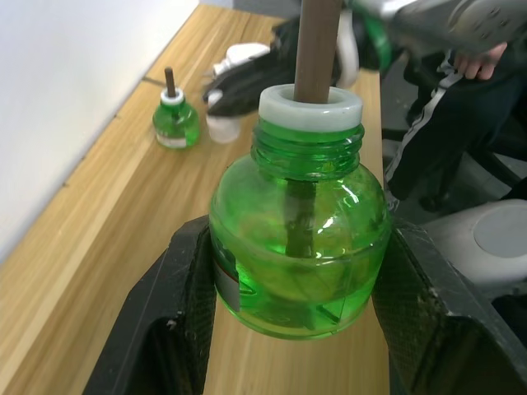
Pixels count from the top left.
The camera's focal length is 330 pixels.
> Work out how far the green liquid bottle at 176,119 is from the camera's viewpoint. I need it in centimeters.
32.7 cm
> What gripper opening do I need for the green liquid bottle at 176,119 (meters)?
0.047 m
